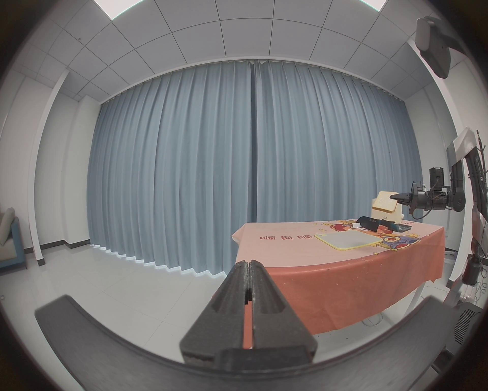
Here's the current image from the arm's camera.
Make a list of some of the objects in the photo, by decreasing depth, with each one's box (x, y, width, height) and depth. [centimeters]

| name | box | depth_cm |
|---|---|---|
| blue curtain | [87, 61, 166, 212] | 140.5 |
| blue curtain | [255, 61, 167, 161] | 130.4 |

